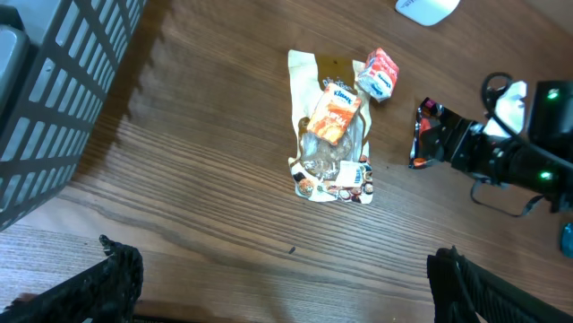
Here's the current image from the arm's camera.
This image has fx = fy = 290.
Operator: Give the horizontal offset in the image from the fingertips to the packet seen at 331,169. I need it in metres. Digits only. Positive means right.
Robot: 0.066
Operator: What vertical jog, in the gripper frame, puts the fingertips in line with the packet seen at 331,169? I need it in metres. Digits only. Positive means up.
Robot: -0.128
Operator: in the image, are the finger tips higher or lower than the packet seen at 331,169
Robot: lower
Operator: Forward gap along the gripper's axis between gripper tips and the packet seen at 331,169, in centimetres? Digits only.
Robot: 31.5
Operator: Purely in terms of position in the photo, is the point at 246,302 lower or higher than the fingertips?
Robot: lower
